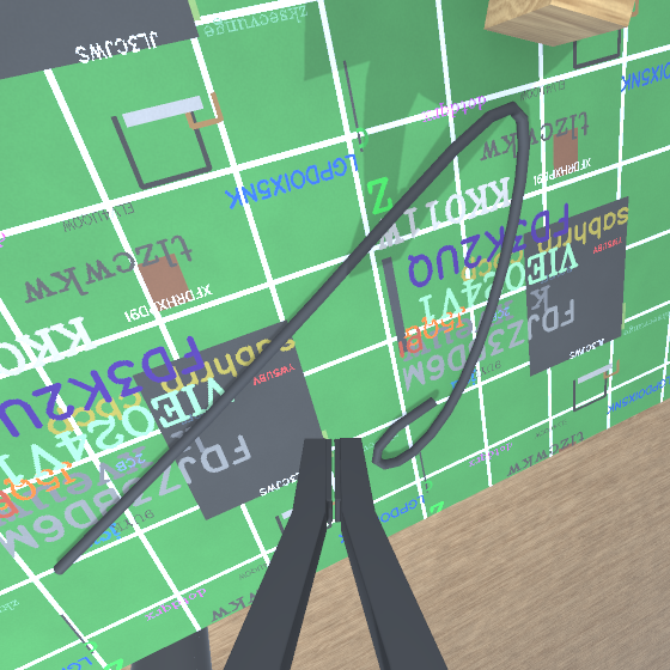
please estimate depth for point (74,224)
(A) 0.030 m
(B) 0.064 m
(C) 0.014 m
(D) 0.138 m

D

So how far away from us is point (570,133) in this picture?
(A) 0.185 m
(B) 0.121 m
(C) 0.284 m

A

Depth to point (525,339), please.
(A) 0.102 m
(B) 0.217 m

B

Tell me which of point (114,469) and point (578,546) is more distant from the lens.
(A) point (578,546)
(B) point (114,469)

A

